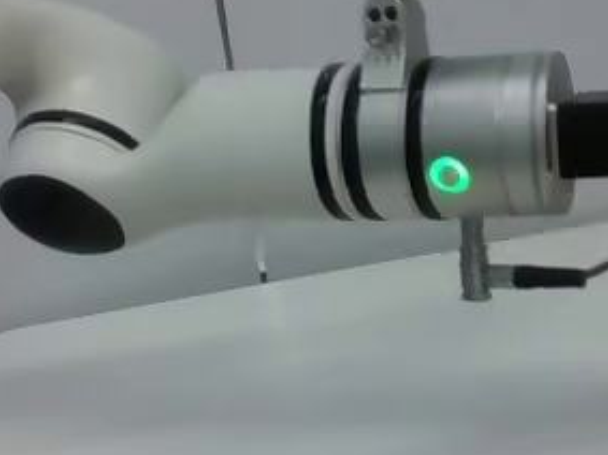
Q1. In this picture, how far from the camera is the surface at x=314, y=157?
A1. 49.3 cm.

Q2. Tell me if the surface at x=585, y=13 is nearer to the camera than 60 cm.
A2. No.

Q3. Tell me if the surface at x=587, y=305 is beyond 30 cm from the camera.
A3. Yes.

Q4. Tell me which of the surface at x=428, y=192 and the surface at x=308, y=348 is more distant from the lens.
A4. The surface at x=308, y=348.

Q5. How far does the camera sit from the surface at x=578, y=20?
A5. 84.7 cm.

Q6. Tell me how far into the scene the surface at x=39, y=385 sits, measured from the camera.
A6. 72.8 cm.

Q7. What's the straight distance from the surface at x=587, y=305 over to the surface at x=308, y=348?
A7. 15.9 cm.

